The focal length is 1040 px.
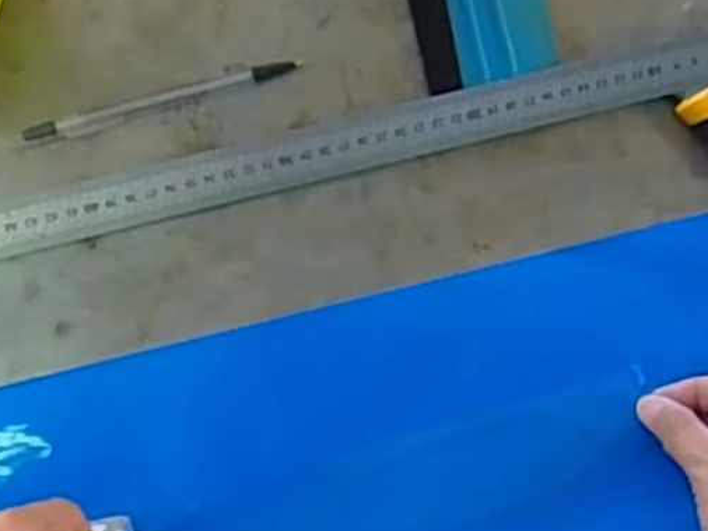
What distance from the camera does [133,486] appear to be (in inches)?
20.99

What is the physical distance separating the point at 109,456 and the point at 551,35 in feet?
1.036

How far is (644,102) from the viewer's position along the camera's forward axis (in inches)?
21.61

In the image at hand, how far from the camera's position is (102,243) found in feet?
1.744

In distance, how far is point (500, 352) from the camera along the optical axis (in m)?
0.550

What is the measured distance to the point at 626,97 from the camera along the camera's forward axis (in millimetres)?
545

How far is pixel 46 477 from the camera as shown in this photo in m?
0.529

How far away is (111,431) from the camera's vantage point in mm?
532

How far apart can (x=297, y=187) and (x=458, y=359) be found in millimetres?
123

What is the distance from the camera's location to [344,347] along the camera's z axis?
54.7 cm

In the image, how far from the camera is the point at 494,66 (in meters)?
0.541

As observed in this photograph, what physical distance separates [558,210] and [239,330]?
178 mm

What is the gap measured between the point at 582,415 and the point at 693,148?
156mm

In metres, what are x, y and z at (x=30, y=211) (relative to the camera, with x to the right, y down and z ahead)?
(-0.161, -0.027, 0.530)

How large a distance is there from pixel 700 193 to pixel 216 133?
0.259 m

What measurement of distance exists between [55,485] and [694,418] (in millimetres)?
321

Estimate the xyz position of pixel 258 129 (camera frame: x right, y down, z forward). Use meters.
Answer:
(-0.049, -0.070, 0.539)

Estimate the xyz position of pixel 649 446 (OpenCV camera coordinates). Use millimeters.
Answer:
(156, 96, 543)
